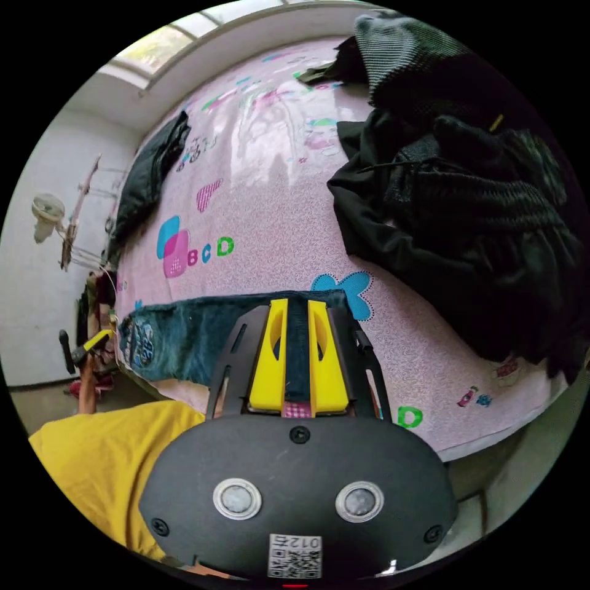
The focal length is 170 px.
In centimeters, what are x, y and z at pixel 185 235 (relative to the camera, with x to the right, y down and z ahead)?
(-32.0, -19.0, 41.9)

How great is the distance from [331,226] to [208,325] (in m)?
0.312

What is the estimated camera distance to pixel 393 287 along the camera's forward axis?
24.4 cm

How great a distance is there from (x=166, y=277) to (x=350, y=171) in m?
0.564

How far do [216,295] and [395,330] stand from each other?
35.5 cm

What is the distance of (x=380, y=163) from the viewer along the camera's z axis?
21.3cm

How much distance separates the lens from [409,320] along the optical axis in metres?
0.235

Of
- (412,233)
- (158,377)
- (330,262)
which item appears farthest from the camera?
(158,377)

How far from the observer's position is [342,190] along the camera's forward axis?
23.2cm

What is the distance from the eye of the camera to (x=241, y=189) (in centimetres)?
34.4

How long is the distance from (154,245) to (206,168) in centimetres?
33.8

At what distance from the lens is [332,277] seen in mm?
275

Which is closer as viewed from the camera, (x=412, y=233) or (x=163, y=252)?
(x=412, y=233)

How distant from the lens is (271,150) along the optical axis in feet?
1.049

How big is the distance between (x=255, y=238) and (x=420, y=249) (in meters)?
0.284

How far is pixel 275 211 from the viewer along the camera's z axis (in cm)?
31.1

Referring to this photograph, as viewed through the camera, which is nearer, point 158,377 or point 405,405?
point 405,405

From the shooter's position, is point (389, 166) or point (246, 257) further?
point (246, 257)

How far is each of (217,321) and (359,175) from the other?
37.6 centimetres

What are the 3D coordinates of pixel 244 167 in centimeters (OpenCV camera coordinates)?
(-12.9, -33.4, 34.6)

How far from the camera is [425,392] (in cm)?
21.4

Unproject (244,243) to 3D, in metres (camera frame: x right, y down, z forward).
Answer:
(-0.106, -0.117, 0.334)

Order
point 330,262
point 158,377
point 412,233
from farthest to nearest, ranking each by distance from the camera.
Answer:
point 158,377 > point 330,262 > point 412,233
